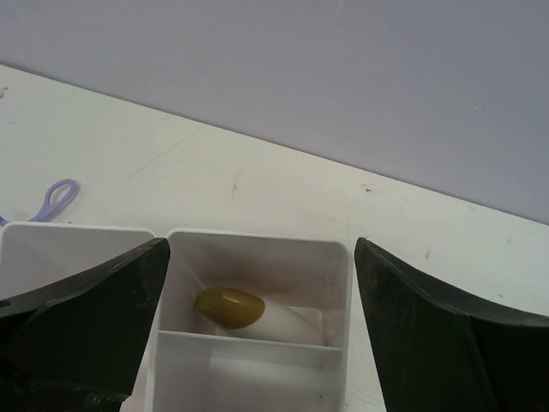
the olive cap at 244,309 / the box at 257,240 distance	2.1 in
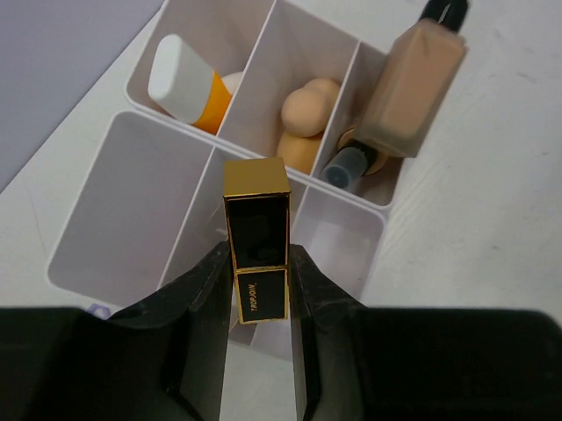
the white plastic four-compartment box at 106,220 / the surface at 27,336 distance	6.6 in
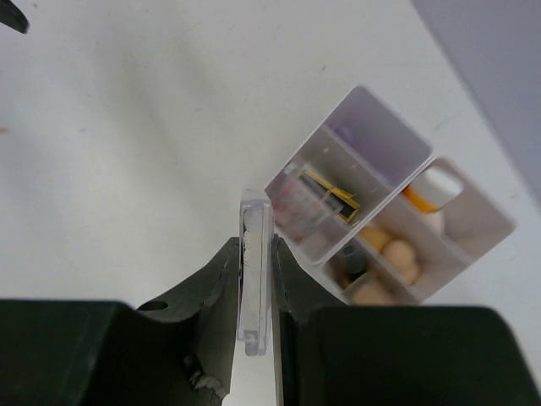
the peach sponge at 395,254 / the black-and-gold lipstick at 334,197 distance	3.5 in
